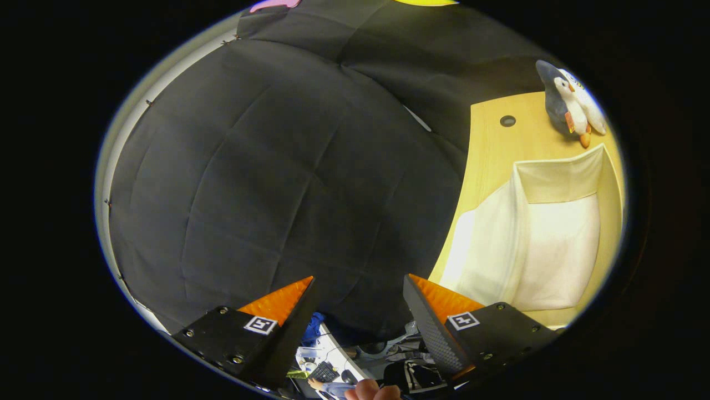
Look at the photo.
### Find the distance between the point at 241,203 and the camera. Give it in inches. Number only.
14.9

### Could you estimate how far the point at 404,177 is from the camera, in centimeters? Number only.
55.3

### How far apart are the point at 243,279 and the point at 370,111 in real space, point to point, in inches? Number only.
27.3

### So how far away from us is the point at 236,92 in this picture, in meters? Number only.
0.344

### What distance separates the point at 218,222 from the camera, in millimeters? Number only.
348

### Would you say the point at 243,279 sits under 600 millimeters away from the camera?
yes

